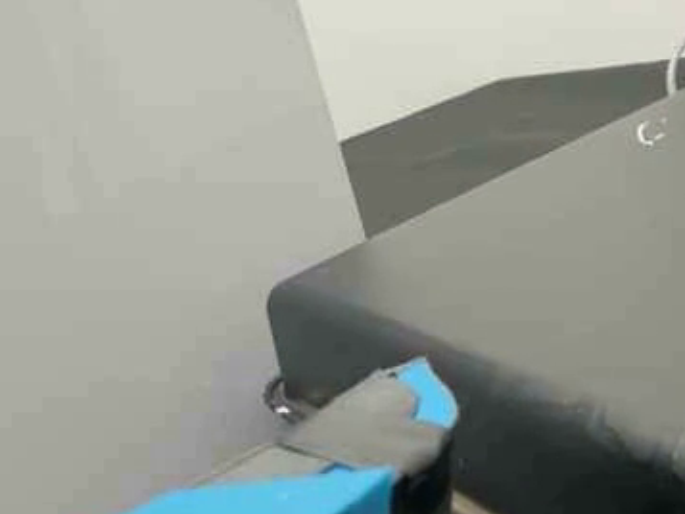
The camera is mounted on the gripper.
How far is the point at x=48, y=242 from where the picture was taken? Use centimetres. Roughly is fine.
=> 26cm
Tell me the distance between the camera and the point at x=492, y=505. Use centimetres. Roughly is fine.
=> 21cm
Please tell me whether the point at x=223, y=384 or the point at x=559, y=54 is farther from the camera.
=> the point at x=559, y=54
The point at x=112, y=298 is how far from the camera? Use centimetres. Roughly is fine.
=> 28cm
